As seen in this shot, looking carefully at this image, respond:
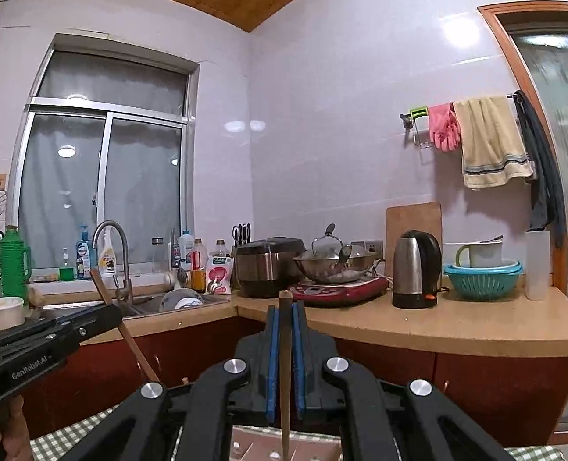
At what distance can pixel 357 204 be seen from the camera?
1270 mm

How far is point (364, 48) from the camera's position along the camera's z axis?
1.198 meters

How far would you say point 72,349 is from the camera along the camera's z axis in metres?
0.105

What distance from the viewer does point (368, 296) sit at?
2.908ft

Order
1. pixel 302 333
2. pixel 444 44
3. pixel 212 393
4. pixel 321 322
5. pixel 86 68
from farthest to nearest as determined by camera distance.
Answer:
pixel 86 68
pixel 444 44
pixel 321 322
pixel 302 333
pixel 212 393

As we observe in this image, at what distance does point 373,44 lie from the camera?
116.2 centimetres

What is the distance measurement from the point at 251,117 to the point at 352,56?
0.885 metres

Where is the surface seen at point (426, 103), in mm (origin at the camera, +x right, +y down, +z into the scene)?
(639, -582, 996)

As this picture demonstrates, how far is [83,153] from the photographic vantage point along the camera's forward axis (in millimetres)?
1198

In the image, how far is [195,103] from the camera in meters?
1.590

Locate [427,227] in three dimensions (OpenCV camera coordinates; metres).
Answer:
(0.585, -0.018, 0.989)

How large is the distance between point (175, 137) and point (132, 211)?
0.603 m

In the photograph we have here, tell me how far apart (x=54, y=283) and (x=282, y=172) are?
4.662ft

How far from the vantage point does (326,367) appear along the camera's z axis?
76 mm

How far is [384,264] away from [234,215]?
39.15 inches

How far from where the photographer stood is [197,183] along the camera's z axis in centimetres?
155.2

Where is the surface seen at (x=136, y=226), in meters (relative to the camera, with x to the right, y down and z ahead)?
(-0.868, -0.035, 1.425)

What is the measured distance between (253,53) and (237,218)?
1.410m

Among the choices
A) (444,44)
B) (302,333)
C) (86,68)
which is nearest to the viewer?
(302,333)

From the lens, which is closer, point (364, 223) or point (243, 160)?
point (364, 223)

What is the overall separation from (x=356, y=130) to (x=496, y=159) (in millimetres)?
712

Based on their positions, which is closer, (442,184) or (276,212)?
(442,184)
